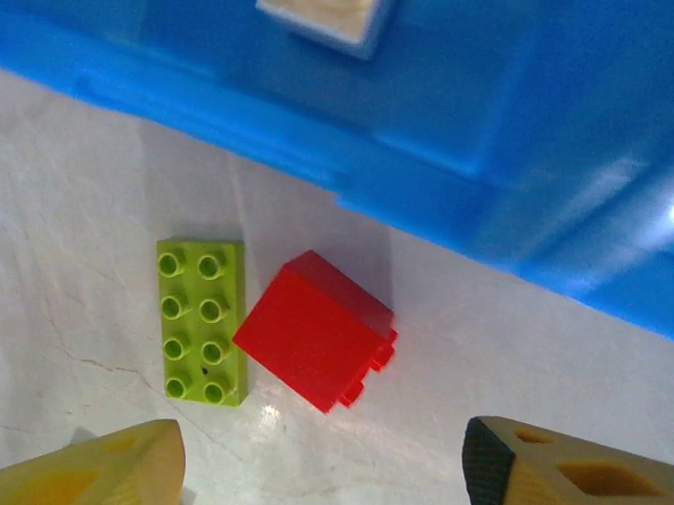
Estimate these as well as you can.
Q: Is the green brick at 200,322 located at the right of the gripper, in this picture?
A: no
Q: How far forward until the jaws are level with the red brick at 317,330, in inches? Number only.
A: 1.8
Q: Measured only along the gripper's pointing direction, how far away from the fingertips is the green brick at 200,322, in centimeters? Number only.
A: 7.5
